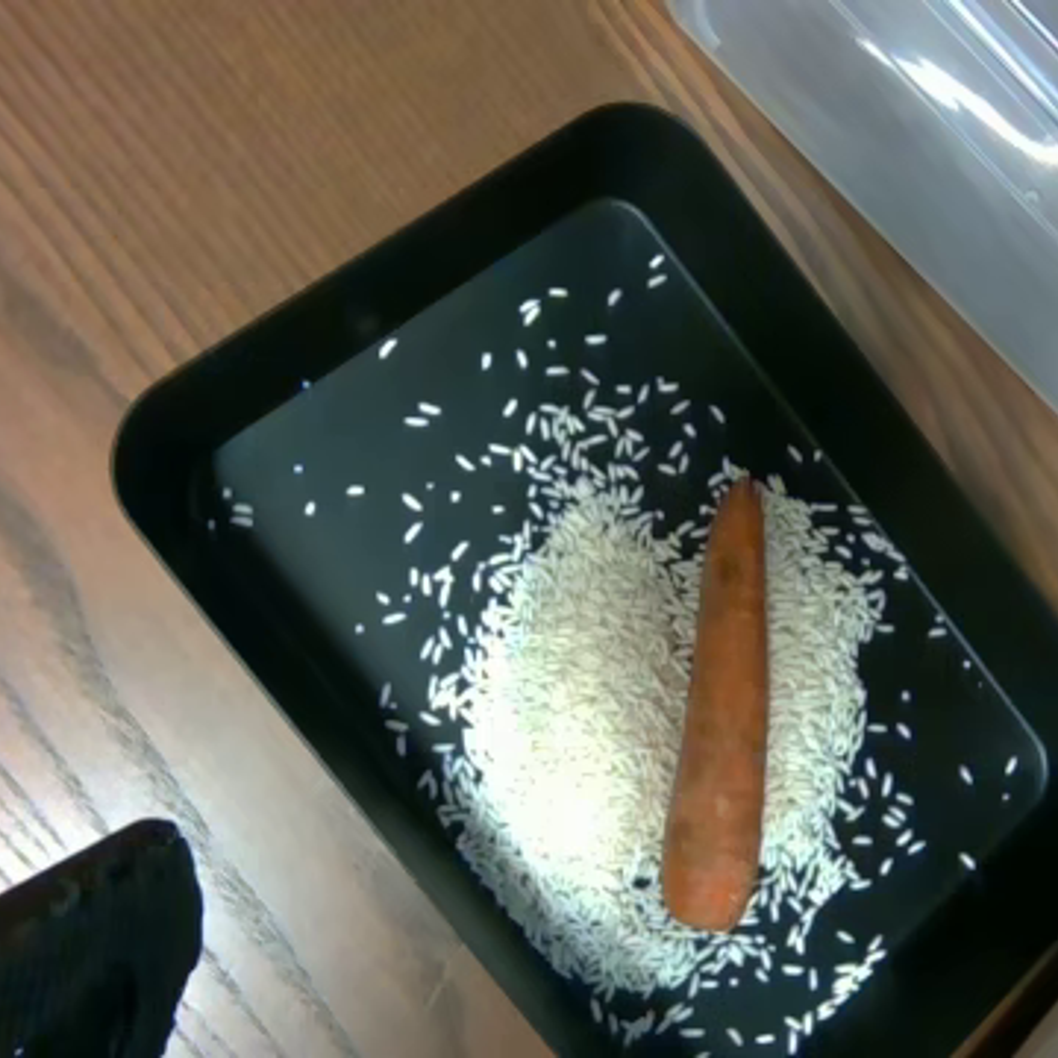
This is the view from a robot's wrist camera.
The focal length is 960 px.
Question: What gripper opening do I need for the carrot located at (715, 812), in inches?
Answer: 0.9in

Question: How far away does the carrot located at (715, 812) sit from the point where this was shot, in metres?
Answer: 0.263m

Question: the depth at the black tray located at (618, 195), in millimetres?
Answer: 304mm

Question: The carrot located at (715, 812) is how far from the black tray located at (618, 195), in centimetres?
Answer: 19.1cm

